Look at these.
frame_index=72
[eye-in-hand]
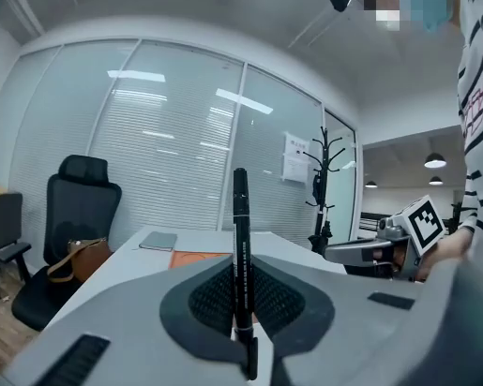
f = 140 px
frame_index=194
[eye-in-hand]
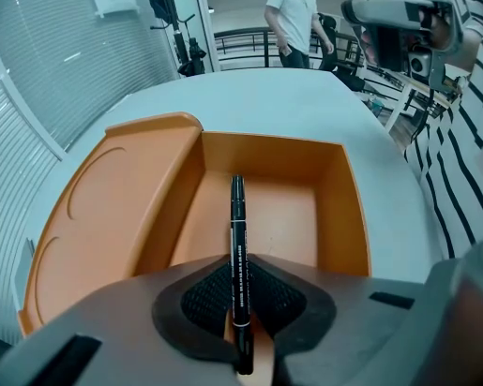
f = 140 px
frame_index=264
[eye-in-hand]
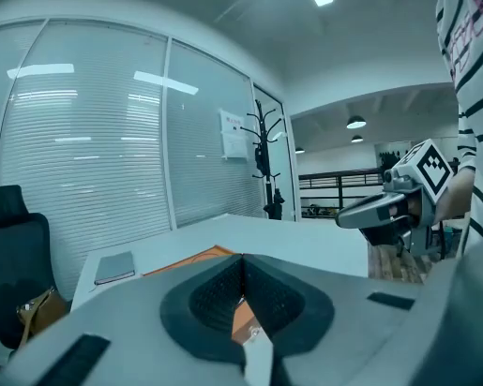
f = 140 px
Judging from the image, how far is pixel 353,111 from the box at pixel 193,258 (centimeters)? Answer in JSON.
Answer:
{"answer_cm": 390.8}
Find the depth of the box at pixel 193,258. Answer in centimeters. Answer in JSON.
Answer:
{"answer_cm": 39.9}
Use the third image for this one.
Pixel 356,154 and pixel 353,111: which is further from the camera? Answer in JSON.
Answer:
{"answer": "pixel 356,154"}
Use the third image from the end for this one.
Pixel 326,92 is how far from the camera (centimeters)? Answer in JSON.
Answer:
{"answer_cm": 161.8}
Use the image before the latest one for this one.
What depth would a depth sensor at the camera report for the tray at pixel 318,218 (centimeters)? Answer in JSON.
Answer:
{"answer_cm": 12.3}
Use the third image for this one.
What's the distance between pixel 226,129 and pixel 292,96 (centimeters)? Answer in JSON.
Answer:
{"answer_cm": 187.0}
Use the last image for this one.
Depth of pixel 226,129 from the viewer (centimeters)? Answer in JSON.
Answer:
{"answer_cm": 129.4}
